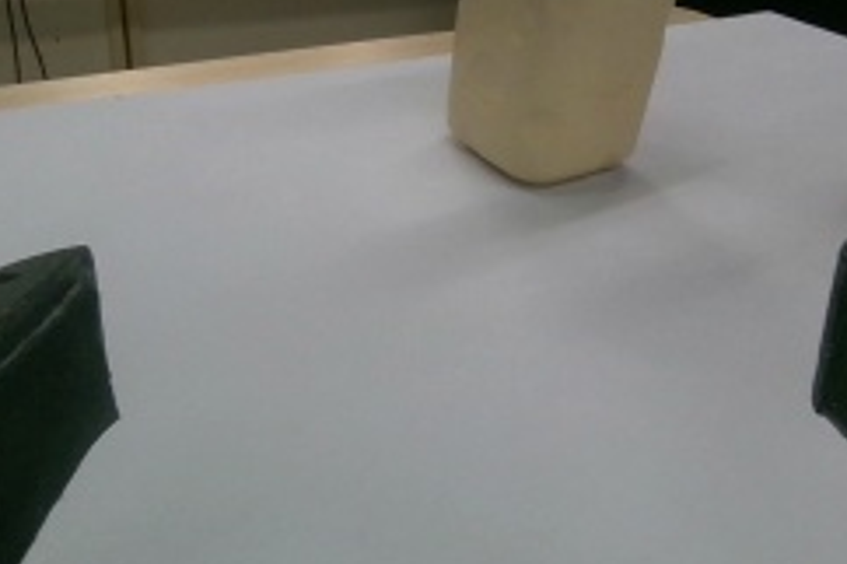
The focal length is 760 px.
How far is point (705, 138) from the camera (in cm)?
44.0
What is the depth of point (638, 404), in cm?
24.9
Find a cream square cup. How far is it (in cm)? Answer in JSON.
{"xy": [561, 22], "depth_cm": 32.6}
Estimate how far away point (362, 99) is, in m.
0.451
